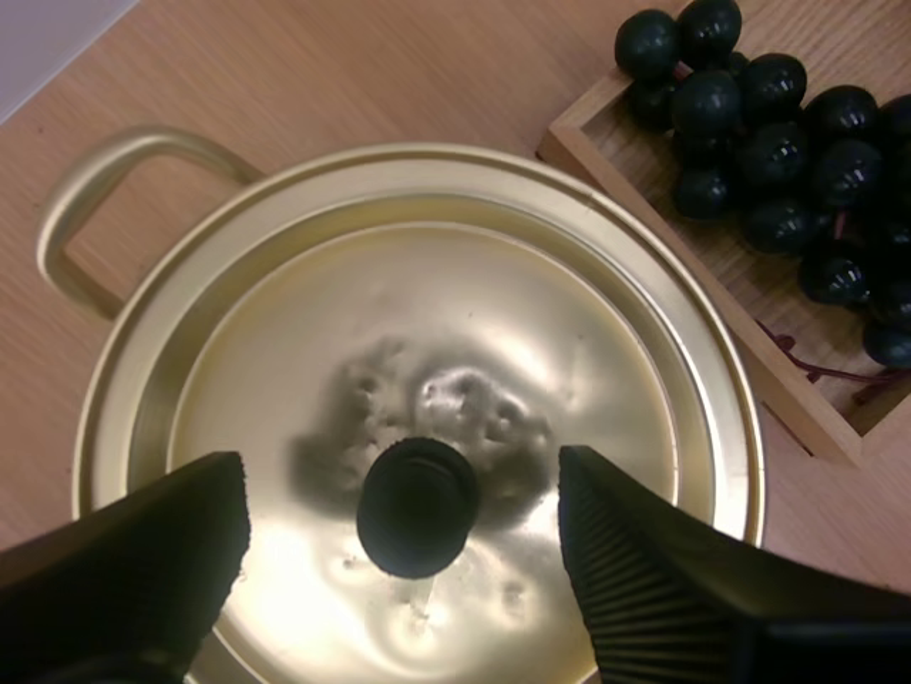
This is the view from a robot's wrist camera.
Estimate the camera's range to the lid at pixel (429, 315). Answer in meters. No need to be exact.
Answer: 0.14
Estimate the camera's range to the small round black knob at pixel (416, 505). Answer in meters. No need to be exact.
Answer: 0.11
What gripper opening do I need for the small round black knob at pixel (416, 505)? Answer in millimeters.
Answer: 24
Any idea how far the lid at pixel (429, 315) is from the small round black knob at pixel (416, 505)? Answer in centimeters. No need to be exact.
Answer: 5
